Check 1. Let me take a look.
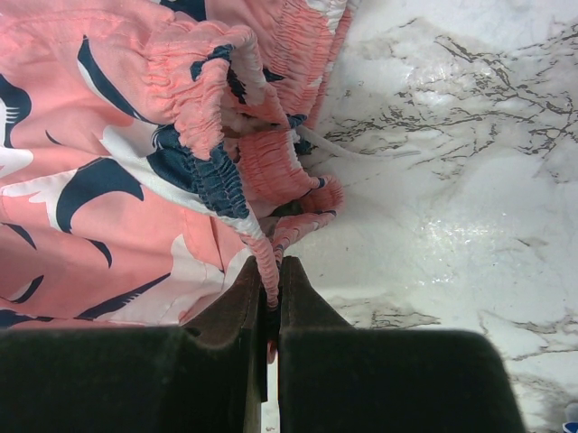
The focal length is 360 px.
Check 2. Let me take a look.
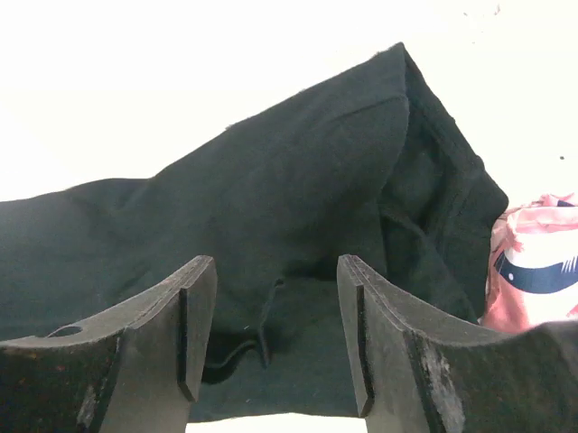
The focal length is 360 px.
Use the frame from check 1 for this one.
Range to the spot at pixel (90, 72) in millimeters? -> 115
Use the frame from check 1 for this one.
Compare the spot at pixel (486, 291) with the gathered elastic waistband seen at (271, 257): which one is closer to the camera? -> gathered elastic waistband seen at (271, 257)
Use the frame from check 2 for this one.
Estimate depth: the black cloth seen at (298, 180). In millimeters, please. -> 216
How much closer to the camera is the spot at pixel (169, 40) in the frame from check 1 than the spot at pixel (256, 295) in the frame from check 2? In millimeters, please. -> 128
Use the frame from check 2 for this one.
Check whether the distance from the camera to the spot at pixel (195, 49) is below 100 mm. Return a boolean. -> false
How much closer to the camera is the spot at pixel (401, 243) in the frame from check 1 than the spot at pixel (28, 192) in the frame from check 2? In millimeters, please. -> 79
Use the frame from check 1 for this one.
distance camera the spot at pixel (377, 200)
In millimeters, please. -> 198
